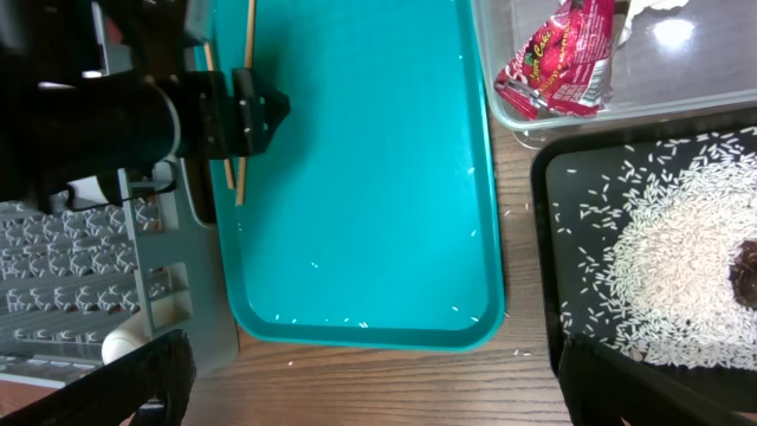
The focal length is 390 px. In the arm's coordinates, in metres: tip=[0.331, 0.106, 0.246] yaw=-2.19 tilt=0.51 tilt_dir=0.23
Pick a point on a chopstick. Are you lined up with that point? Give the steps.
Chopstick: at (251, 23)
Spot straight below the gripper: (490, 225)
Offset right in the image ≈ -0.249 m
Offset up in the image ≈ 0.200 m
Image right, in the arm's axes = (cos(yaw), sin(yaw)) = (cos(-2.19), sin(-2.19)) = (-0.580, -0.814)
Image up, in the arm's axes = (-sin(yaw), cos(yaw)) = (0.814, -0.580)
Move = offset right * image right + offset up * image up = -0.249 * (-0.580, -0.814) + 0.200 * (0.814, -0.580) = (0.307, 0.087) m
New position = tip + move = (0.331, 0.106) + (0.307, 0.087) = (0.638, 0.193) m
Distance to move = sqrt(0.307^2 + 0.087^2) = 0.319 m
Lined up (within 0.02 m)? 0.319 >= 0.02, so no
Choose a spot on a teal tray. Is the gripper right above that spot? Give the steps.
Teal tray: at (361, 232)
Spot straight below the gripper: (490, 225)
Offset right in the image ≈ -0.122 m
Offset up in the image ≈ -0.015 m
Image right, in the arm's axes = (cos(yaw), sin(yaw)) = (cos(-2.19), sin(-2.19)) = (-0.580, -0.814)
Image up, in the arm's axes = (-sin(yaw), cos(yaw)) = (0.814, -0.580)
Move = offset right * image right + offset up * image up = -0.122 * (-0.580, -0.814) + (-0.015) * (0.814, -0.580) = (0.059, 0.108) m
New position = tip + move = (0.331, 0.106) + (0.059, 0.108) = (0.390, 0.214) m
Distance to move = sqrt(0.059^2 + 0.108^2) = 0.123 m
Lined up (within 0.02 m)? 0.123 >= 0.02, so no
